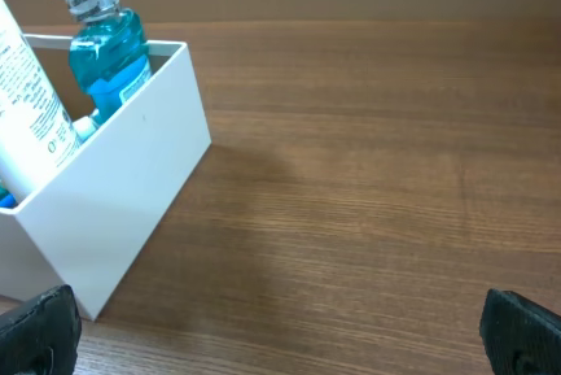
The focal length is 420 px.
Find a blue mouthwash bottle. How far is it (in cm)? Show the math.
Pixel: (109, 51)
Opposite edges: (70, 45), (141, 29)
Size in the image = √((141 − 70)² + (45 − 29)²) = 73 px
Actual size ≈ 4.9 cm
Depth = focal length × actual size ÷ size in the image = 420 × 4.9 ÷ 73 = 28.2 cm
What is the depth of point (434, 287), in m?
0.267
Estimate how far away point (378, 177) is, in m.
0.348
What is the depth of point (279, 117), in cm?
42.4
